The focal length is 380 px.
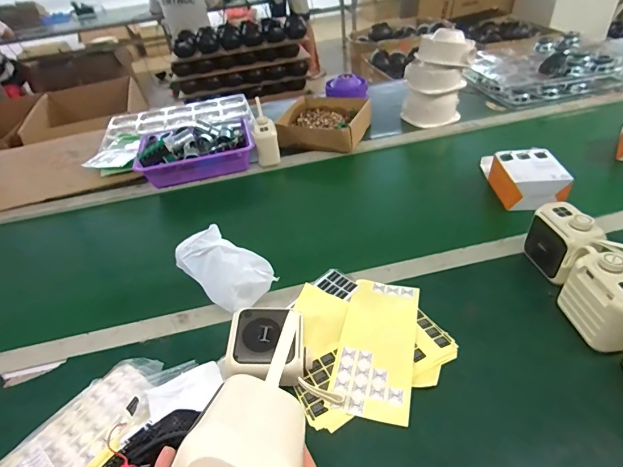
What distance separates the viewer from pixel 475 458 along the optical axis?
0.383 m

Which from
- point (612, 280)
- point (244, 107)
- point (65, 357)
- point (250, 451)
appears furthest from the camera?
point (244, 107)

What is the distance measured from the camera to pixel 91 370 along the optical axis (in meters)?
0.504

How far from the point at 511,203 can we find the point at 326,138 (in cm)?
42.9

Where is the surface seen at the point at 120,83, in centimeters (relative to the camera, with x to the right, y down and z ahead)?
(-95.8, -75.6, 187.0)

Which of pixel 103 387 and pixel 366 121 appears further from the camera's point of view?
pixel 366 121

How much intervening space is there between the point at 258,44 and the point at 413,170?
173.0 cm

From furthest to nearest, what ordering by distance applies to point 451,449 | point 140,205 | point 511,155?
point 140,205, point 511,155, point 451,449

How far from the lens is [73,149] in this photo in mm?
1113

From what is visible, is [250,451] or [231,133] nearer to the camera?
[250,451]

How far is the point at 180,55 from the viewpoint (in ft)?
7.676

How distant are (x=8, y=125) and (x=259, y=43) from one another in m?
1.445

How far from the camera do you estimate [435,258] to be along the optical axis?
61.7 centimetres

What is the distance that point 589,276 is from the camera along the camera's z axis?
46.0 cm

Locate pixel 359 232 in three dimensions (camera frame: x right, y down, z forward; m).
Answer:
(0.124, -0.004, 0.972)

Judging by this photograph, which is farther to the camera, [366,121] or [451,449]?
[366,121]

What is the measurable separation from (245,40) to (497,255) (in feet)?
7.385

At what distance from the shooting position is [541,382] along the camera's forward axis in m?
0.440

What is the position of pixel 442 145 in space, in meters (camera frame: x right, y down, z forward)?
(0.377, -0.255, 1.090)

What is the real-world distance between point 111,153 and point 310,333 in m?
0.816

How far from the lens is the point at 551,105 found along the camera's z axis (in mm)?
1037

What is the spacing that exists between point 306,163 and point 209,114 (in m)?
0.487

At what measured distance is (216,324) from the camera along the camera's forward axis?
562 millimetres
